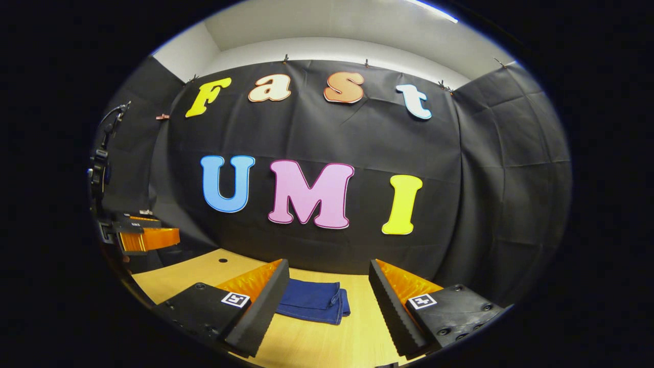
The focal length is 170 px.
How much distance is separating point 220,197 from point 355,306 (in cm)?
85.7

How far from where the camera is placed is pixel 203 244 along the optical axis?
0.771m

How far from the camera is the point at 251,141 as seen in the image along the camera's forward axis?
74.0 centimetres

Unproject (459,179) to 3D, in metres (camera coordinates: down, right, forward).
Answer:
(-0.055, 0.721, 0.689)

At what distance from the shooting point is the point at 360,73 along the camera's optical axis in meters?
0.786

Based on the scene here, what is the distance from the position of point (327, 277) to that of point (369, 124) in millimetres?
894

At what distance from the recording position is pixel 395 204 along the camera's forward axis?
2.215ft

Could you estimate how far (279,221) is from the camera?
2.316 feet

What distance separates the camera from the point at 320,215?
69.2cm

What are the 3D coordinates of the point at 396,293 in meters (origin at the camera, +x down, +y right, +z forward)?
(0.073, 0.042, 0.073)

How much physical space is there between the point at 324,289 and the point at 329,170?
1.943 ft

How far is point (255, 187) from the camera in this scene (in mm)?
725

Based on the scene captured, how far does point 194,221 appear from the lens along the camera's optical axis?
0.761 metres

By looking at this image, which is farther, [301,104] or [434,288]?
[301,104]

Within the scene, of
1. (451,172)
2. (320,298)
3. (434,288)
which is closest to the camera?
(434,288)

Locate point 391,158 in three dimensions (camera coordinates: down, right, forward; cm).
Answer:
(-15.3, 29.4, 70.6)

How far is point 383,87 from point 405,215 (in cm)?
84.4

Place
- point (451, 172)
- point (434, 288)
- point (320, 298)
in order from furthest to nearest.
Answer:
point (451, 172)
point (320, 298)
point (434, 288)

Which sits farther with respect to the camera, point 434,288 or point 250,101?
point 250,101

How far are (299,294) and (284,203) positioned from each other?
44.9cm

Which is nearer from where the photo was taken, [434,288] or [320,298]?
[434,288]

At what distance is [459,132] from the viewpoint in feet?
2.400

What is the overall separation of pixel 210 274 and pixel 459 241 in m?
1.267
